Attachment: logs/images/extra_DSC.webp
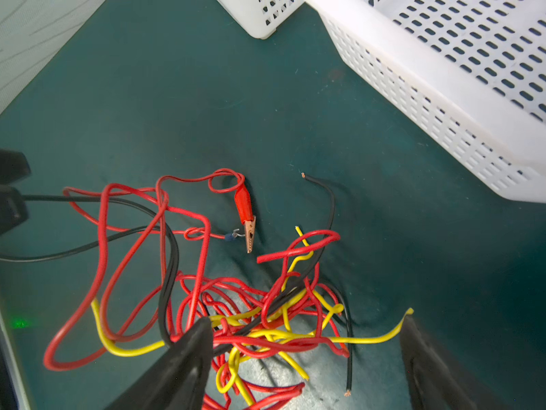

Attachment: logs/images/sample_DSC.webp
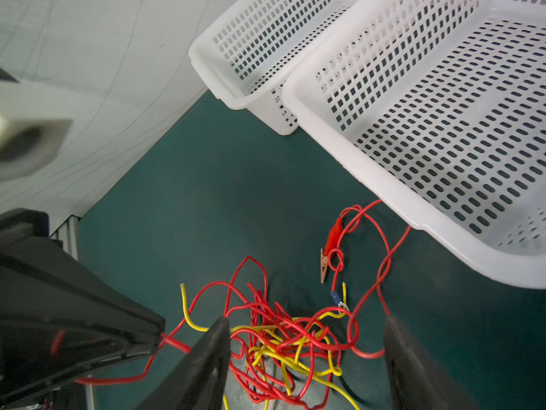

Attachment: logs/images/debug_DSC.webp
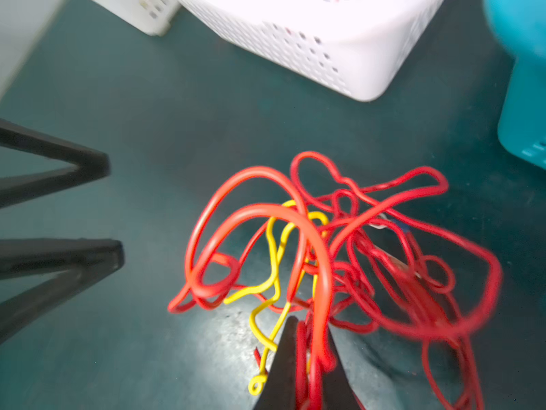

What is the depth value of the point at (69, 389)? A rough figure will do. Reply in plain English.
About 24 cm from the camera.

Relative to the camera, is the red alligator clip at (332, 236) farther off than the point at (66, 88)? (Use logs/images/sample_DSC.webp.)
No.

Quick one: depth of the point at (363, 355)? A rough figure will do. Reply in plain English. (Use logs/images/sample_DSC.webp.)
19 cm, roughly.

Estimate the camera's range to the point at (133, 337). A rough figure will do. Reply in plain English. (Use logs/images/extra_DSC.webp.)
Approximately 22 cm.

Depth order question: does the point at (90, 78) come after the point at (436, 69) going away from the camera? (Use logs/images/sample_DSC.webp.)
Yes.

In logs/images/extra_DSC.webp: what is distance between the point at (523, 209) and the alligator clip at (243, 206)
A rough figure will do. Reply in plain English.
The distance is about 22 cm.

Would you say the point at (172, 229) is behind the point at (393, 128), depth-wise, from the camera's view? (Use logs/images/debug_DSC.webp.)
Yes.

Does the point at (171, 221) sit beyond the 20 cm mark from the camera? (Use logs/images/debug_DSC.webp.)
Yes.

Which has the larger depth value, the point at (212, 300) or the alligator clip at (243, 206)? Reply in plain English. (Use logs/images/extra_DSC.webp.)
The alligator clip at (243, 206) lies farther out.

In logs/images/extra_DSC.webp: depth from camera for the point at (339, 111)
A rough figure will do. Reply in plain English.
Approximately 21 cm.

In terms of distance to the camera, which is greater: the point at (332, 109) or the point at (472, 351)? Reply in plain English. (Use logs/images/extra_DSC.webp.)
The point at (332, 109).

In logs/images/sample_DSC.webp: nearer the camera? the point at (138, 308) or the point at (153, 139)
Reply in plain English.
It's the point at (138, 308).

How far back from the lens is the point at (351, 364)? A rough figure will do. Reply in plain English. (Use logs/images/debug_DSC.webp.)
It's about 14 cm away.

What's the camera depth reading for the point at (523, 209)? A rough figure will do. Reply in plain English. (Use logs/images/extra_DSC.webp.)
14 cm.

